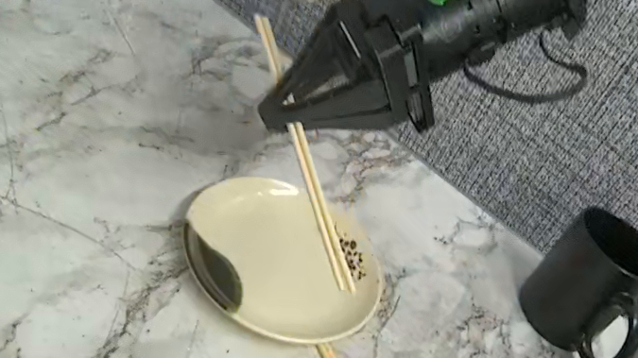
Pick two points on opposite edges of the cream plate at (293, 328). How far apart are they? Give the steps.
Physical size: about 14.6 cm
Edges: (186, 215), (373, 308)
Apparent size = sqrt((373 - 186)^2 + (308 - 215)^2) = 209 px
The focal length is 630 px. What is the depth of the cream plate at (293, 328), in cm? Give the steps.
Distance from the camera = focal length * physical size / apparent size = 630 * 14.6 / 209 = 44.0 cm
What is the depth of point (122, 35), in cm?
55.3
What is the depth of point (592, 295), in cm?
51.8
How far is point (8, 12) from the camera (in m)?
0.50
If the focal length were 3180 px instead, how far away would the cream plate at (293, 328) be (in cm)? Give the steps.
Distance from the camera = focal length * physical size / apparent size = 3180 * 14.6 / 209 = 222.1 cm
